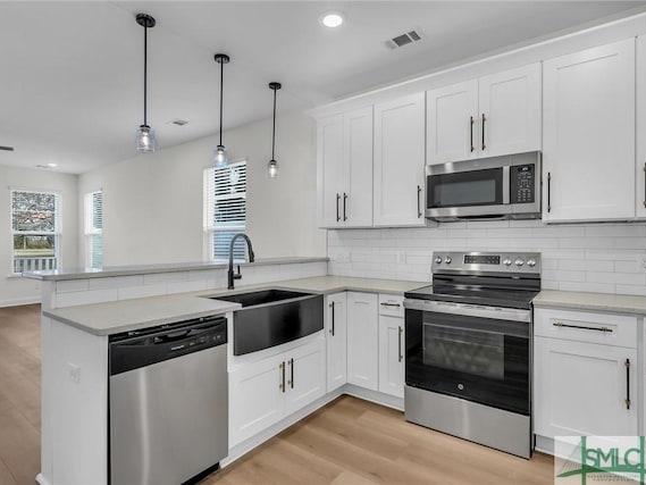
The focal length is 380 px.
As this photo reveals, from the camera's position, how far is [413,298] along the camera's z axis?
2691 millimetres

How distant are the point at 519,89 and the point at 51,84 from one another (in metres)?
4.01

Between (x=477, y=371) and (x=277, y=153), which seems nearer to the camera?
(x=477, y=371)

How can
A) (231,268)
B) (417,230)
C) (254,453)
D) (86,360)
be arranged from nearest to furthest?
(86,360) < (254,453) < (231,268) < (417,230)

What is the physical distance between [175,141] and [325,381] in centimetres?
429

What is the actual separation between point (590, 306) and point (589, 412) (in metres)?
0.60

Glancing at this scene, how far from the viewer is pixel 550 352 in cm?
227

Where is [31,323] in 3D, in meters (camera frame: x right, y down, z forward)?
(-4.49, 1.24, 5.64)

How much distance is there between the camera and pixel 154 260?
6.19 meters

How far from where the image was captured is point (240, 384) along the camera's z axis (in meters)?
2.18

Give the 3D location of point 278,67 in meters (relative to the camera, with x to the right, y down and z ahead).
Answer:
(-0.38, -1.48, 3.19)

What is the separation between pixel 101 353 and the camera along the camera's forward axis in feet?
5.13

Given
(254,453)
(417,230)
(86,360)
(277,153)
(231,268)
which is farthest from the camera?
(277,153)

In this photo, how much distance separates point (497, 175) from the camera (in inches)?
105

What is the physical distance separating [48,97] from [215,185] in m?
2.13

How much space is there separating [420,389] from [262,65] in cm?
281

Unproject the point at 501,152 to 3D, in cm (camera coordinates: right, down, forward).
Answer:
(124, -62, 269)

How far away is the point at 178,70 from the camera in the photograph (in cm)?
324

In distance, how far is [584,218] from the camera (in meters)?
2.42

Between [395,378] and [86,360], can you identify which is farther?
[395,378]

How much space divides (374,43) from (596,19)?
57.2 inches

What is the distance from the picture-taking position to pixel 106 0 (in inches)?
90.5
